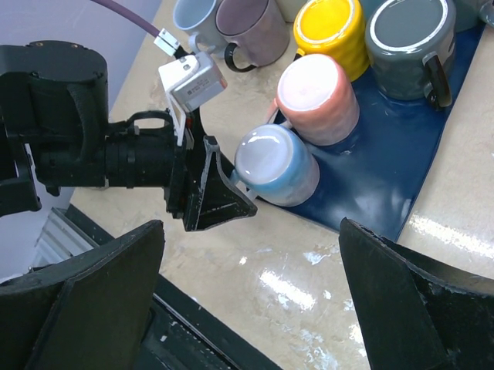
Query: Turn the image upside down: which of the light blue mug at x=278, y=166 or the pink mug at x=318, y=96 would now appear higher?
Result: the light blue mug
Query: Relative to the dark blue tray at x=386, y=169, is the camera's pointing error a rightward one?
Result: no
